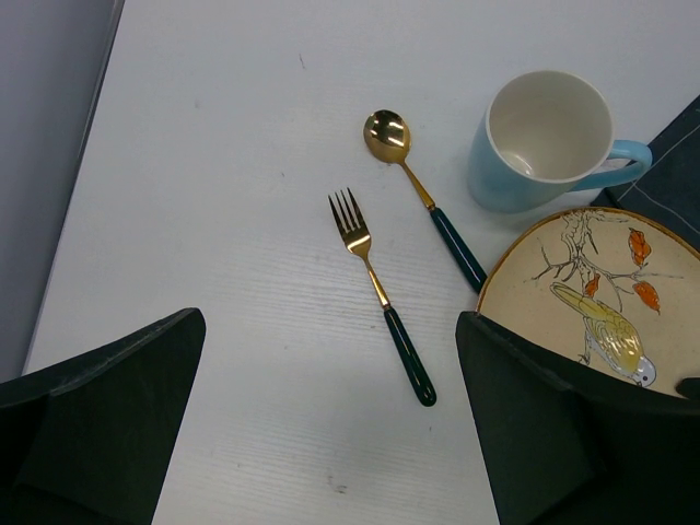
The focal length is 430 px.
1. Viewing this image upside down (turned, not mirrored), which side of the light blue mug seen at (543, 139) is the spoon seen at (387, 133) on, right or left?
Right.
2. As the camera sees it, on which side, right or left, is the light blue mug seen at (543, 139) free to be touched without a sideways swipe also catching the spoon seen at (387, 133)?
Right.
